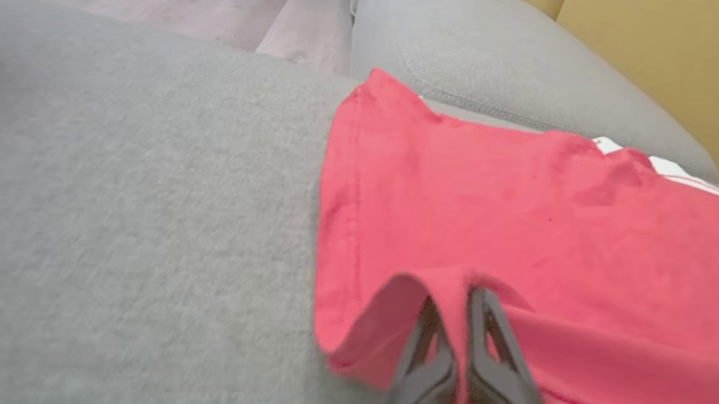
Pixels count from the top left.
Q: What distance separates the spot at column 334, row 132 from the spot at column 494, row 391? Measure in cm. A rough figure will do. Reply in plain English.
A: My estimate is 22 cm.
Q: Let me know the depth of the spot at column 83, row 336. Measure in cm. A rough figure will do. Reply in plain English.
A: 15 cm, roughly.
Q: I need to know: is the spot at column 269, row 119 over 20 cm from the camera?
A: yes
